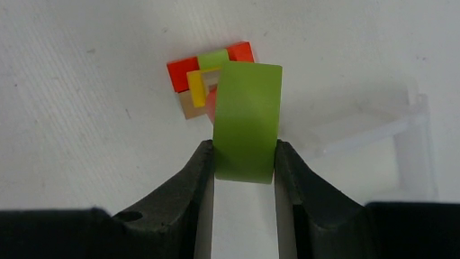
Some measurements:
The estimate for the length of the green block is 0.049 m.
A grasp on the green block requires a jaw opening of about 0.025 m.
